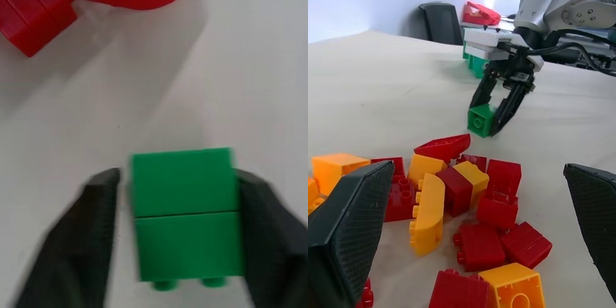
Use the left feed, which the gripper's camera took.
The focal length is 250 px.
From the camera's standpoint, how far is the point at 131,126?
0.112 metres

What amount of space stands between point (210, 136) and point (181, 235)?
4.7cm

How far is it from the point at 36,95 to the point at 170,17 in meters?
0.069

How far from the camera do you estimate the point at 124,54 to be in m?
0.113

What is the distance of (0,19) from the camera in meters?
0.091

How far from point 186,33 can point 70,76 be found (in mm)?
55

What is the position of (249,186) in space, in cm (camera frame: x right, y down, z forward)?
(3.0, 1.0, 7.9)

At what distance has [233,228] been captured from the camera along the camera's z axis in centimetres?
8.0

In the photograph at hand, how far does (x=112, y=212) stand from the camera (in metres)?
0.086

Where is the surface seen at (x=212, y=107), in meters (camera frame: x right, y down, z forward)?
(0.026, -0.021, 0.112)

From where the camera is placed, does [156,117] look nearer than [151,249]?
No

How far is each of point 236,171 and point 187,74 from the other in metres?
0.049

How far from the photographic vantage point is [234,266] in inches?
3.08

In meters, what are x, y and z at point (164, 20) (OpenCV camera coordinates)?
(0.005, -0.060, 0.113)

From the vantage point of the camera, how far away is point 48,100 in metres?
0.111

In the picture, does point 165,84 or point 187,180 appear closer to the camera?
point 187,180

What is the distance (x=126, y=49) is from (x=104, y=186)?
0.213 feet

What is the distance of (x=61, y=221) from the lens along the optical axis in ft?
0.231

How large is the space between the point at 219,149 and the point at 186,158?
0.012m

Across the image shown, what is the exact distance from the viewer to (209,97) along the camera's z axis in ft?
0.368
